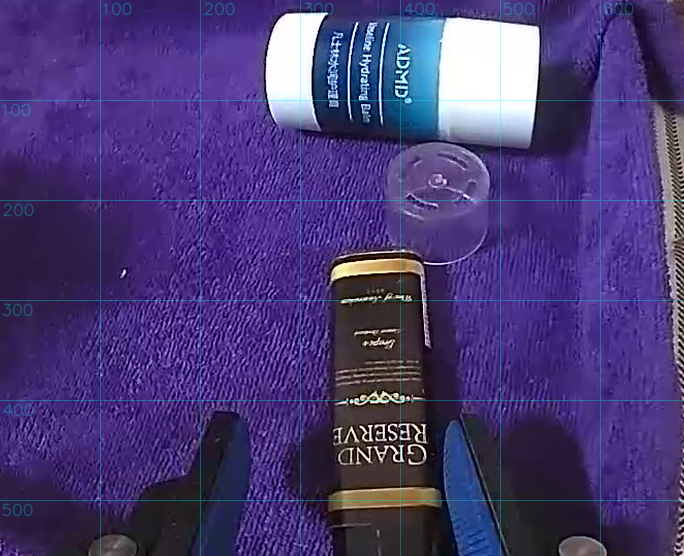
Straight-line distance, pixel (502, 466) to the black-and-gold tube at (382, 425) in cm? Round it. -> 4 cm
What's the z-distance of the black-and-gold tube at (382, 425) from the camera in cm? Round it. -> 13 cm
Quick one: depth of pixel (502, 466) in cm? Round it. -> 9 cm
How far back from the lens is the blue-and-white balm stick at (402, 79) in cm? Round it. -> 16 cm
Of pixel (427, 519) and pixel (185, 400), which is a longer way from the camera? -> pixel (185, 400)
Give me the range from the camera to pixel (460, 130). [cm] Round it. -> 17 cm
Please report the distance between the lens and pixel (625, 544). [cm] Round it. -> 9 cm
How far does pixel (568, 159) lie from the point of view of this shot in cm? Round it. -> 17 cm
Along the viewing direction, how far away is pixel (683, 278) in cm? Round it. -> 15 cm
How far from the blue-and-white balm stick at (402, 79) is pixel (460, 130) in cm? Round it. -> 2 cm
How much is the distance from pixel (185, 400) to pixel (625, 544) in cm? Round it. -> 10 cm
